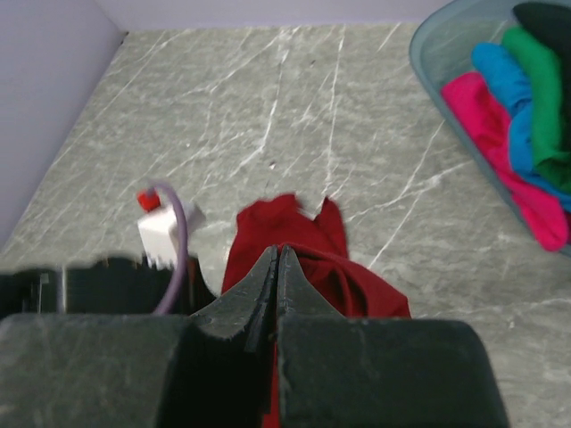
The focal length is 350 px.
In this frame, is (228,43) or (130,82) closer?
(228,43)

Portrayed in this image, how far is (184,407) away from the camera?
0.115 feet

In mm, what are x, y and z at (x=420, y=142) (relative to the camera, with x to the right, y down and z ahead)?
(173, -95, 473)

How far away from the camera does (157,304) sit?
0.280 meters

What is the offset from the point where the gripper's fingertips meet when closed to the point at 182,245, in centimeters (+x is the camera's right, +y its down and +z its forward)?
(-10.5, 1.5, 20.1)

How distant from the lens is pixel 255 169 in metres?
0.546

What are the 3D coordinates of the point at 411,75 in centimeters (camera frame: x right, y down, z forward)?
(17.7, -20.4, 51.9)

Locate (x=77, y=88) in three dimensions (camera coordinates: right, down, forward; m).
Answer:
(-0.491, -0.282, 0.790)

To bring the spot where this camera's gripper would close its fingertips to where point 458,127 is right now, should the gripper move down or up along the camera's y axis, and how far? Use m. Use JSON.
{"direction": "up", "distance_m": 0.113}

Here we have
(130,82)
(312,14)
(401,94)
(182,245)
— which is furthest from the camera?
(130,82)

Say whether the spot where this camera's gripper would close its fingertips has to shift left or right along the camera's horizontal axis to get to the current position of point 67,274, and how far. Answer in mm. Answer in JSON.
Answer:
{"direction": "left", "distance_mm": 151}

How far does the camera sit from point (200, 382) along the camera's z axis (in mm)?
40

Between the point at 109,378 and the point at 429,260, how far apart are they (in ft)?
1.390

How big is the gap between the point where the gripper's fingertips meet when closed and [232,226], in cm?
38.1

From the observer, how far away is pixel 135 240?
57.2 centimetres

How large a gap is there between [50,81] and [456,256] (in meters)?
0.847

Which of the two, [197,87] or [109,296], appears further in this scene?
[197,87]

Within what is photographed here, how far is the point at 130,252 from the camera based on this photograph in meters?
0.566

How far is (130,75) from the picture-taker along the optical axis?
751mm

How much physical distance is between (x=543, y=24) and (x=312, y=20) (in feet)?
1.273

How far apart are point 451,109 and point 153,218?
35.1 centimetres

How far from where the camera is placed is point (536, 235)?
29.4 cm

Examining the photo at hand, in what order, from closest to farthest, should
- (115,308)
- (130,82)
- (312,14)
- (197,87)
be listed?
(115,308) < (312,14) < (197,87) < (130,82)

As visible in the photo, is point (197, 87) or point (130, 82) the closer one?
point (197, 87)

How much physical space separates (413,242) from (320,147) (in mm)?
195

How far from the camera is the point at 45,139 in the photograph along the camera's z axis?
0.750 m

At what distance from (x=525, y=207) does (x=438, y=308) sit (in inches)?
5.63
